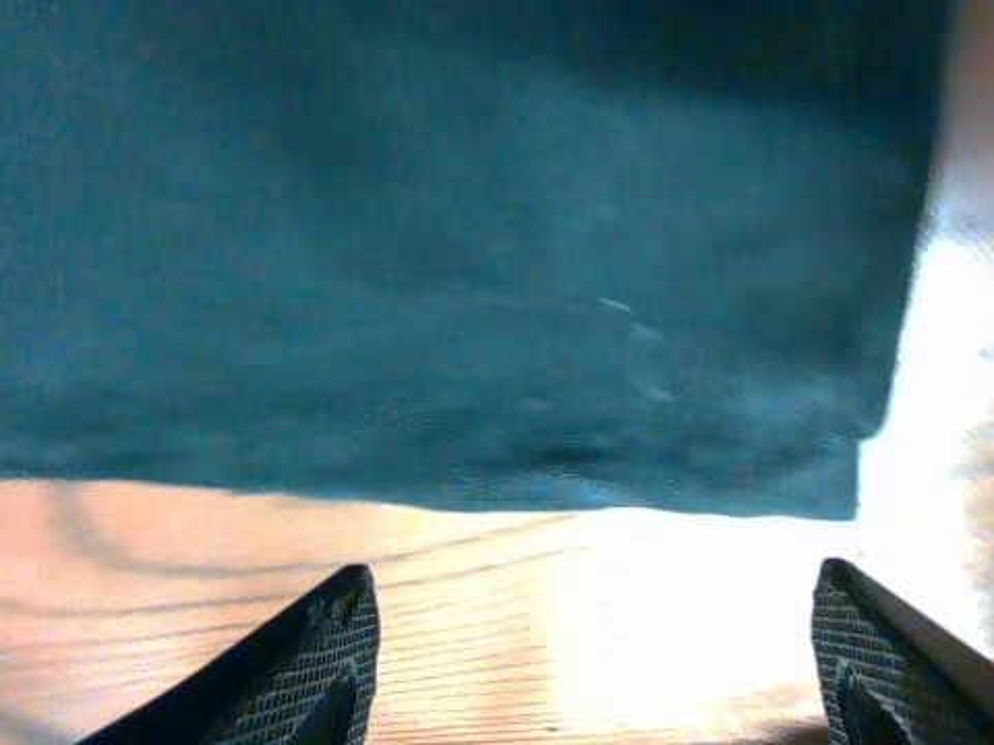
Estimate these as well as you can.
The approach depth from the fingertips to the dark fabric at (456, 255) is about 1.5in.
For the TCP to aim directly at the dark fabric, the required in-plane correction is 0.9in left and 1.6in up.
